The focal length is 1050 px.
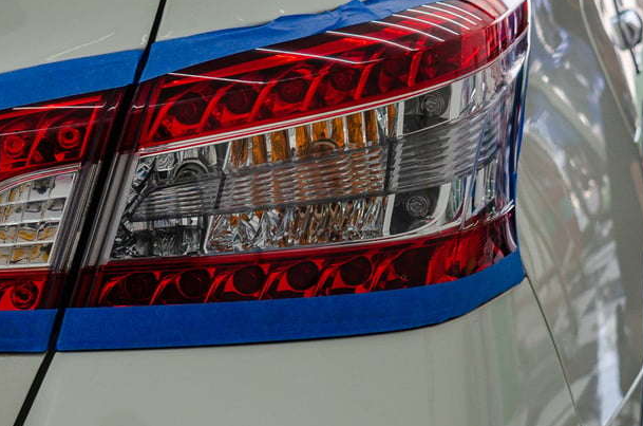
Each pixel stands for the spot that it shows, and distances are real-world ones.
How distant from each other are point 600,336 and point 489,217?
0.68 ft

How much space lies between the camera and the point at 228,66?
624mm

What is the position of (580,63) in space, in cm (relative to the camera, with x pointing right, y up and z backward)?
(24, 14, -94)

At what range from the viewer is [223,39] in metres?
0.63

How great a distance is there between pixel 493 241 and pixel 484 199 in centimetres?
3

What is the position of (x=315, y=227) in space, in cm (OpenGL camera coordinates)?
(0, -1, -64)

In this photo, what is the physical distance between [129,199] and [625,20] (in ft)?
2.52

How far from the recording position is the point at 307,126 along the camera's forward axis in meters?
0.63

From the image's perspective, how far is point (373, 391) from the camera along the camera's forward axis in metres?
0.62

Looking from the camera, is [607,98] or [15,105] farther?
[607,98]

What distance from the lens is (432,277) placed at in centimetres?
65

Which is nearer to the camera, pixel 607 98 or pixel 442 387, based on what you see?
pixel 442 387

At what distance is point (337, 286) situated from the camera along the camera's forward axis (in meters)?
0.64

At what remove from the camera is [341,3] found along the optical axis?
0.64 meters

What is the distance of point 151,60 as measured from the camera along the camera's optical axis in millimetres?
627

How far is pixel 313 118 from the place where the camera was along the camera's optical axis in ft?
2.05

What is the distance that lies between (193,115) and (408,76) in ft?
0.42

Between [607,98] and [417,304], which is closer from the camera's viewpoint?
[417,304]

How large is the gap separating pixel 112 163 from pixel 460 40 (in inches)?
8.8

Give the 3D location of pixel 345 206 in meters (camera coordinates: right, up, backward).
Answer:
(0.01, 0.00, -0.64)

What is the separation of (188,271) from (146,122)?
0.30ft
